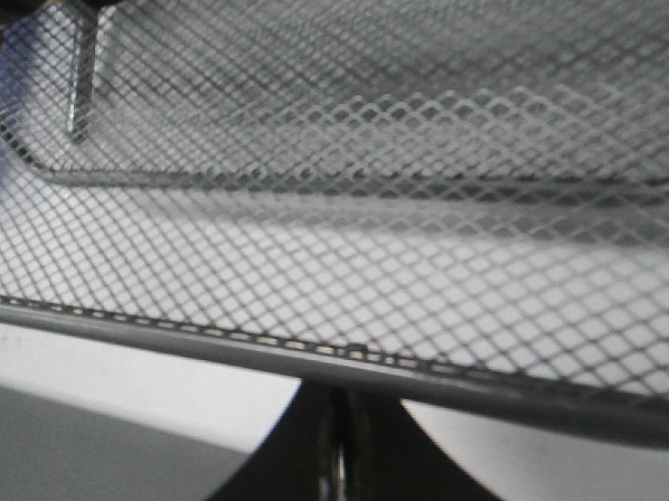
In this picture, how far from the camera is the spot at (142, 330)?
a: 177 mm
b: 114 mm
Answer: b
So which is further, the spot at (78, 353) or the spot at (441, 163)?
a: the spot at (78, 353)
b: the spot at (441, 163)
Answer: a
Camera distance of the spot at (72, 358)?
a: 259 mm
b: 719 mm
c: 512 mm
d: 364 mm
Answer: a
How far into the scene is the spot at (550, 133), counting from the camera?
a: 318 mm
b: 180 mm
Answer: b
